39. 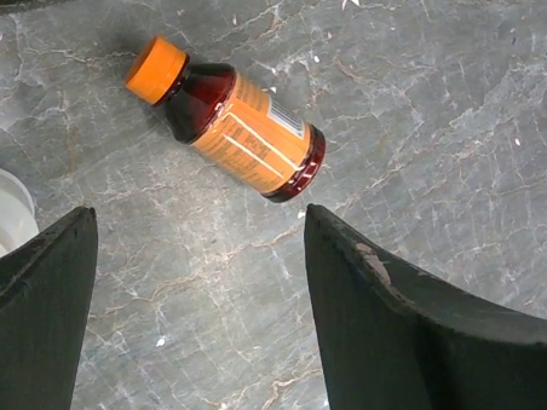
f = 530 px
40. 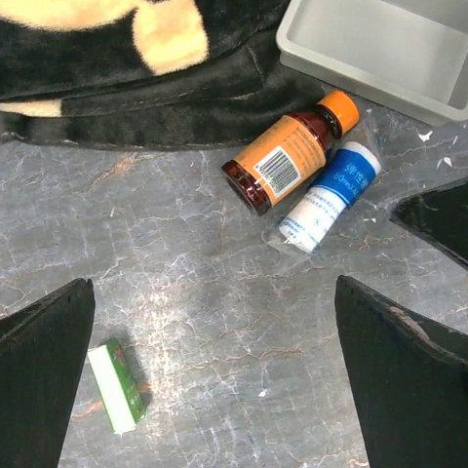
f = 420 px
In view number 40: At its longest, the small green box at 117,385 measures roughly 6 centimeters.
